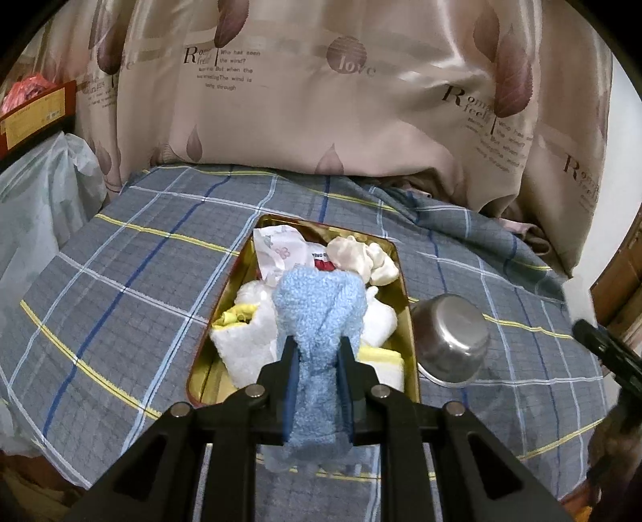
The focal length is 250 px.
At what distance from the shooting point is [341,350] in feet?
0.345

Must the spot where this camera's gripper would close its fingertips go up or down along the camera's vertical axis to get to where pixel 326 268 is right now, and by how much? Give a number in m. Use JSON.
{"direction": "up", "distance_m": 0.045}

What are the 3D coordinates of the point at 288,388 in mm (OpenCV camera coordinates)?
(-10, 40, 82)

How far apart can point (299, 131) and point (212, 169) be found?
21.0cm

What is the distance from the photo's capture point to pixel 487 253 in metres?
0.403

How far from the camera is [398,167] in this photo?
407 mm

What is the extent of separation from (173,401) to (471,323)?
32.0cm

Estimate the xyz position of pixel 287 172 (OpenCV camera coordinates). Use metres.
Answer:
(-0.058, -0.202, 0.445)

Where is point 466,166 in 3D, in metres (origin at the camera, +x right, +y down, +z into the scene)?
(0.276, -0.205, 0.362)

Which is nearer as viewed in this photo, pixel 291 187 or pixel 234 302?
pixel 234 302

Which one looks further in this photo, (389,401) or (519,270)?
(519,270)

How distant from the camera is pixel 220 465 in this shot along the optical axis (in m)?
0.044

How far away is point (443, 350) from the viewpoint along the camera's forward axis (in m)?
0.228

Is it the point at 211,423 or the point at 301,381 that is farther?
the point at 301,381

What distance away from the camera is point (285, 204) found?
16.11 inches

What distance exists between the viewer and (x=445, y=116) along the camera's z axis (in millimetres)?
339

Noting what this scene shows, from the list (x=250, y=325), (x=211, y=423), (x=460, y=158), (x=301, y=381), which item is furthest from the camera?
(x=460, y=158)

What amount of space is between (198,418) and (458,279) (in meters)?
0.407

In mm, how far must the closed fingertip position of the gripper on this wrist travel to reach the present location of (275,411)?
63

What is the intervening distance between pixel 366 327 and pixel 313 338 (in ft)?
0.441

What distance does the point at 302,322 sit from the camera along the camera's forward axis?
0.113 meters

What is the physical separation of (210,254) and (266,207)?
0.447 ft

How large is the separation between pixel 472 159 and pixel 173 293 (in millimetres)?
500

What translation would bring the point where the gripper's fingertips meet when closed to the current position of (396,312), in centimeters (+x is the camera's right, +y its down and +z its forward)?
(8.6, 0.3, 12.4)

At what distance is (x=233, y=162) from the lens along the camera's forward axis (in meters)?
0.441

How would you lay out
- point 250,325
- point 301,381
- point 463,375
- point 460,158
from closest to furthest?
1. point 301,381
2. point 250,325
3. point 463,375
4. point 460,158

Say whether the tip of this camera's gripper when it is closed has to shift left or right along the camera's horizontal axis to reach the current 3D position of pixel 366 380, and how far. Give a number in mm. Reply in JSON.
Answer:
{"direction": "right", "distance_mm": 19}
